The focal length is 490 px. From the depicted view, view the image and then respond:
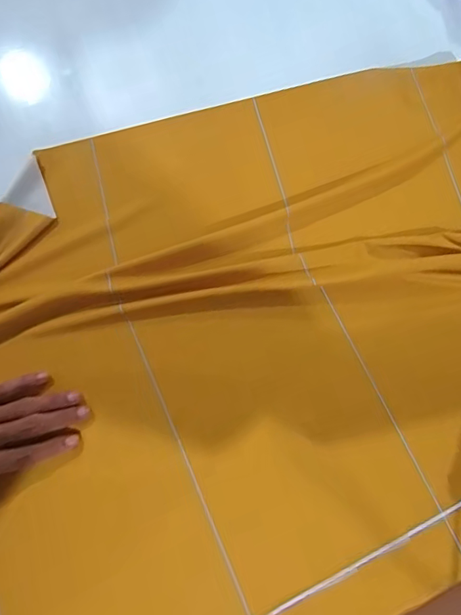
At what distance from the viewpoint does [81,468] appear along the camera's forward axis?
20.39 inches

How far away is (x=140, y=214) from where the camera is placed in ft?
1.792

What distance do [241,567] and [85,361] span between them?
0.803ft

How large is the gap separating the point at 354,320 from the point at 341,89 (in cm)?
27.5

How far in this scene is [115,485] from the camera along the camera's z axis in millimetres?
514

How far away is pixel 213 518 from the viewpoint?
1.642 feet

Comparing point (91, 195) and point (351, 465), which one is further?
point (91, 195)

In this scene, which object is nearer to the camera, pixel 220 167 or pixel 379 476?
pixel 379 476

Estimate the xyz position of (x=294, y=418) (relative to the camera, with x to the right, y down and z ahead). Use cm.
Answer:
(6.6, 10.7, 51.1)

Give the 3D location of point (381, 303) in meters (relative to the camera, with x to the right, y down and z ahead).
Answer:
(0.160, -0.006, 0.508)

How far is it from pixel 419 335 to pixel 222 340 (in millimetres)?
205

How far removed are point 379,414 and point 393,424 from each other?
0.015 meters

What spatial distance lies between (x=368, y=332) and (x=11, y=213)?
1.344ft

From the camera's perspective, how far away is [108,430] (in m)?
0.524

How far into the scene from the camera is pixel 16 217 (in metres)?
0.549

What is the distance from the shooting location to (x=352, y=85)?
0.538 m

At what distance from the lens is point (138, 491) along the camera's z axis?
1.678 feet

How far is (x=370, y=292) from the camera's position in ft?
1.666

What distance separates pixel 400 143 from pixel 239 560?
45.6cm

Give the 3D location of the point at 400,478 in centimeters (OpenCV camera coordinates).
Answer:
(16.3, 15.8, 48.6)
